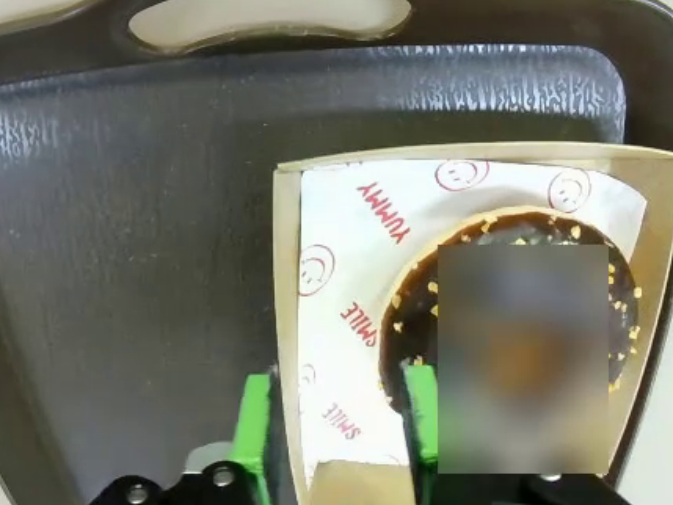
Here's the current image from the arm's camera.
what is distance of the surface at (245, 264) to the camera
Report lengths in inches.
7.9 inches

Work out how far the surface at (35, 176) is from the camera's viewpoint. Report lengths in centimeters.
18.5 centimeters

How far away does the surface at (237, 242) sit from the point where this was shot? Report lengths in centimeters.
19.8 centimeters

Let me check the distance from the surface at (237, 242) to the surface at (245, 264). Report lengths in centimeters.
0.9 centimeters

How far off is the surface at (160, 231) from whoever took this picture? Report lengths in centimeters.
19.5 centimeters

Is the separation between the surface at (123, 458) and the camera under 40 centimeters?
yes

